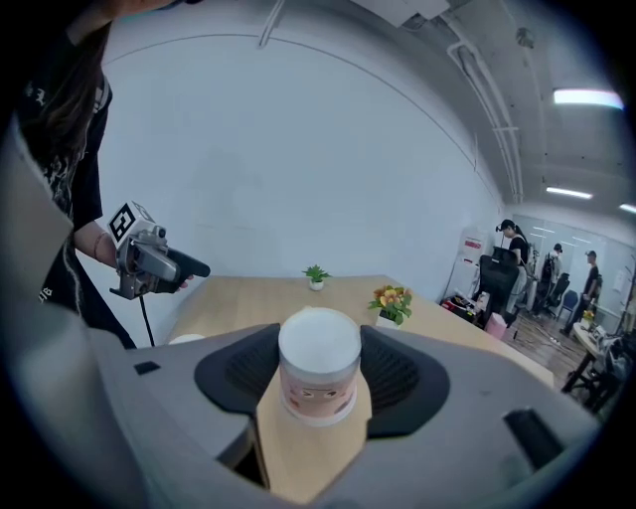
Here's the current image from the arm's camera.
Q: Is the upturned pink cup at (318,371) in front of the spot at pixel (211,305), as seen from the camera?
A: Yep.
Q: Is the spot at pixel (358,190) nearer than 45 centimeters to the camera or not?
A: Nope.
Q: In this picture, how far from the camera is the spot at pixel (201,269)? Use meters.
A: 0.253 meters.
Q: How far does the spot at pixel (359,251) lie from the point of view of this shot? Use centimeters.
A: 90.7 centimeters.
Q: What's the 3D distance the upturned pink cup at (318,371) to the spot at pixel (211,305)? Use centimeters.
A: 49.3 centimeters.
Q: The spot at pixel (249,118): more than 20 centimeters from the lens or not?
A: Yep.
